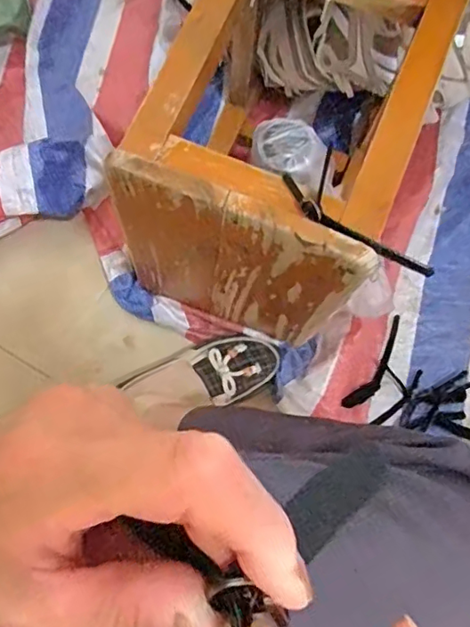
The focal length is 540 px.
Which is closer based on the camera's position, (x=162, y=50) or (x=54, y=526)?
(x=54, y=526)

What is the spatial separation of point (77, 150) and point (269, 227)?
1.279ft

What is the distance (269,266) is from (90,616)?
35.8 cm

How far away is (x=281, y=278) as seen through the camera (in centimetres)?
48.7

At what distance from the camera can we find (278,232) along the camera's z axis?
40.5cm

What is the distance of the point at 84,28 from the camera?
0.841m

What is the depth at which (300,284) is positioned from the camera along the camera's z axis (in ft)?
1.604

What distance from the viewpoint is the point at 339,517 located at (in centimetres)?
31.8

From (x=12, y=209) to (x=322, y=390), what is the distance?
1.466 feet

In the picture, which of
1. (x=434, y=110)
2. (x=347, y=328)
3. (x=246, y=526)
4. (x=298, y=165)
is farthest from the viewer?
(x=434, y=110)

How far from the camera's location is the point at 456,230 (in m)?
0.764

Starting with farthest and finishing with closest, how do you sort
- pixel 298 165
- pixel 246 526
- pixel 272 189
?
pixel 298 165 > pixel 272 189 > pixel 246 526

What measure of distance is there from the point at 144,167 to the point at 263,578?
13.25 inches

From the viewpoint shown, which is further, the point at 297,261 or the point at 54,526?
the point at 297,261

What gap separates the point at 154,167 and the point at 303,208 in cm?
11.9

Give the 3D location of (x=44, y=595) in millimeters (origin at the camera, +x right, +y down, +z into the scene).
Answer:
(-50, 73, 142)

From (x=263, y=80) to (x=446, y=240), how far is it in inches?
13.51

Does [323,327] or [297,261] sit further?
[323,327]

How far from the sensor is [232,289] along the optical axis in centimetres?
57.3

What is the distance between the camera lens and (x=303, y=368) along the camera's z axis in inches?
26.85

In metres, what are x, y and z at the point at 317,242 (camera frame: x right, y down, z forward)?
(0.061, -0.053, 0.403)

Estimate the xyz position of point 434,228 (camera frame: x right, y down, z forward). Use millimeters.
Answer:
(280, -120, 762)

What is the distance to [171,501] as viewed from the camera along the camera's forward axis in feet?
0.405
